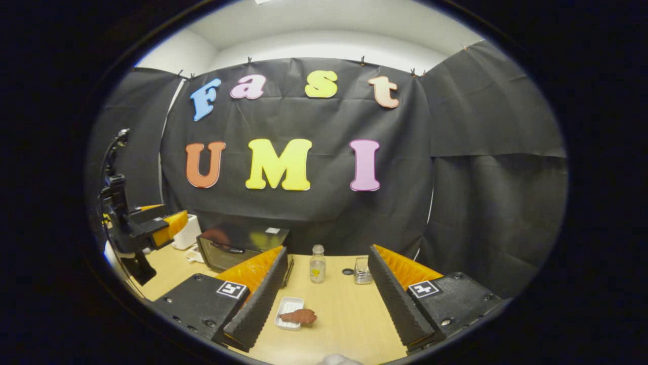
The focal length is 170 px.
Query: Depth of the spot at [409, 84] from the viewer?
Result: 0.746 meters.
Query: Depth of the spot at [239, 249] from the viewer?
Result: 0.427 meters.
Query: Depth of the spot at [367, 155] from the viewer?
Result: 0.781 meters.
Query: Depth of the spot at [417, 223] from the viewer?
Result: 0.796 meters.
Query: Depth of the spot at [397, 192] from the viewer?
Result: 0.792 meters.
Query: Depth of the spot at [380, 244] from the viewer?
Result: 0.808 meters.
